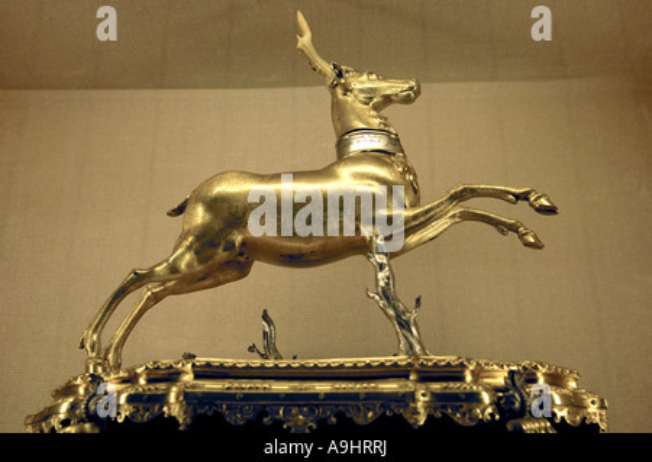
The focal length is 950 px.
How far is the leaping stag figure from me, looking through this camera? A rough figure will do. -> 95 cm
